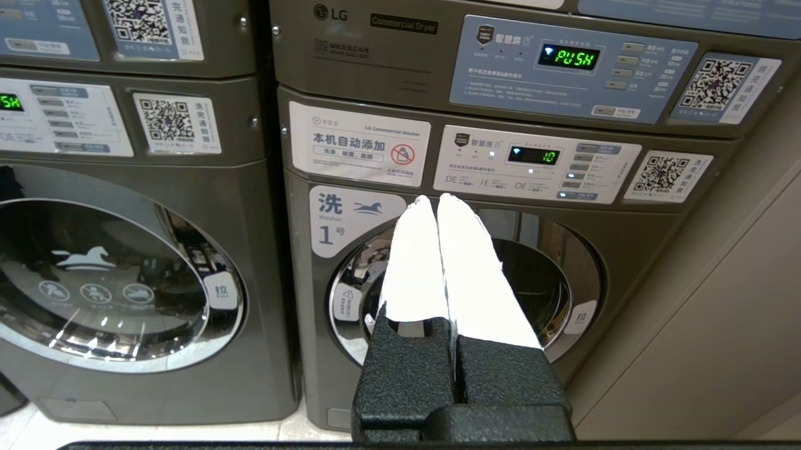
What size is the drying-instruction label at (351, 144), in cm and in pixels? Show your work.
Actual size ≈ 18.7 cm
Opposite edges: (291, 135), (424, 156)
Size in pixels = √((424 - 291)² + (156 - 135)²) = 135 px
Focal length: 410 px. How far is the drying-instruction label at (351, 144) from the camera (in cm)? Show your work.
Distance from the camera = focal length × actual size / size in pixels = 410 × 18.7 / 135 = 56.8 cm
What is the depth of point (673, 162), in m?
0.587
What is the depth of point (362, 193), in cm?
61.4
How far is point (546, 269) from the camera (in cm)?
73.8
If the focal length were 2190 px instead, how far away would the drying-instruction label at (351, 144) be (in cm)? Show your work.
Distance from the camera = focal length × actual size / size in pixels = 2190 × 18.7 / 135 = 303.4 cm
